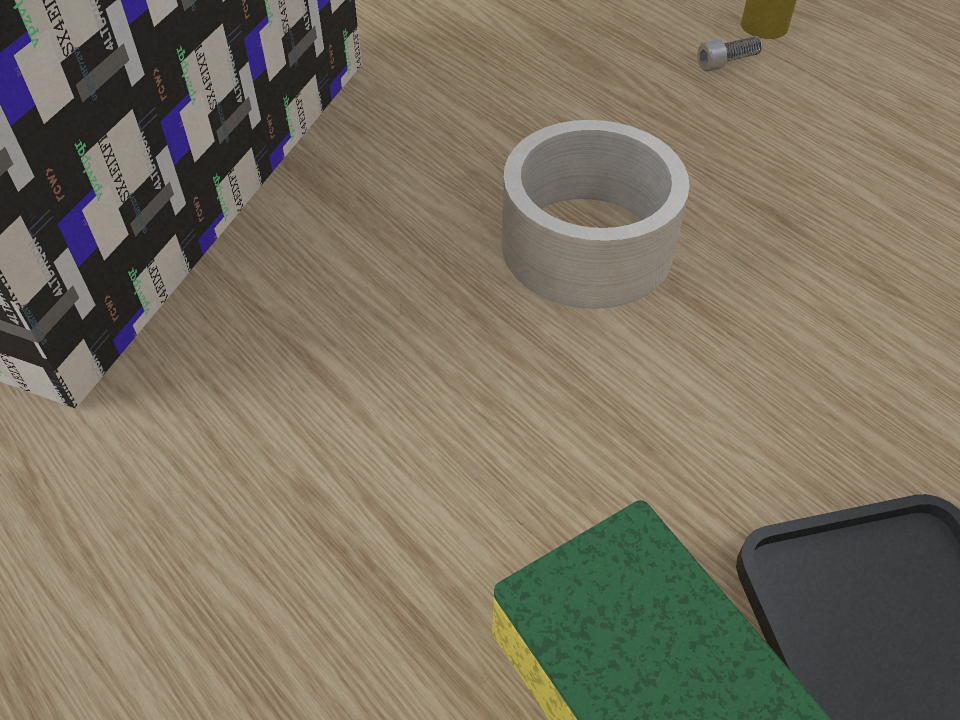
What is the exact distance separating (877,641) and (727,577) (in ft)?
0.197

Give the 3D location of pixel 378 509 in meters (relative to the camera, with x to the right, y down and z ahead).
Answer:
(-0.044, 0.065, 0.396)

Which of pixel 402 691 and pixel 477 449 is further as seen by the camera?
pixel 477 449

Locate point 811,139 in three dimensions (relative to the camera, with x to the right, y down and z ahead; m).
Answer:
(0.202, -0.134, 0.559)

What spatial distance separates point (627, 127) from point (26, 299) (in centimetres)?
30.3

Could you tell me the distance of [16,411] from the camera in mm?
429

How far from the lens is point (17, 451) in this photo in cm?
41.5

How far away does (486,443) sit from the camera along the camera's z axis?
1.372ft

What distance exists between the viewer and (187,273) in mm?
484

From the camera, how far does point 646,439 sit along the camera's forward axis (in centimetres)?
42.0

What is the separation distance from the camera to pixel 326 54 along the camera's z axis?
0.557 m

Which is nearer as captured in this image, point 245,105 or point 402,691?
point 402,691

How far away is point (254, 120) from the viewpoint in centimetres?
50.2

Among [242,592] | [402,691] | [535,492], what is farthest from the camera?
[535,492]

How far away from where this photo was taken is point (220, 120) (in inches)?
18.56

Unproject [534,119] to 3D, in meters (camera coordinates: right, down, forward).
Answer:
(0.034, -0.150, 0.570)

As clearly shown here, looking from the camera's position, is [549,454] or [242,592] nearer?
[242,592]

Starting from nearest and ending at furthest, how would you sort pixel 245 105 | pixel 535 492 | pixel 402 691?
pixel 402 691 < pixel 535 492 < pixel 245 105

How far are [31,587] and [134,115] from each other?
20.6 centimetres

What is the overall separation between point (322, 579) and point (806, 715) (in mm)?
189

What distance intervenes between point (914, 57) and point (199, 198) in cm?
47.3

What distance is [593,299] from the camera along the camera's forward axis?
1.525ft

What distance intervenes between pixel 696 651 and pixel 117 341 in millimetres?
301
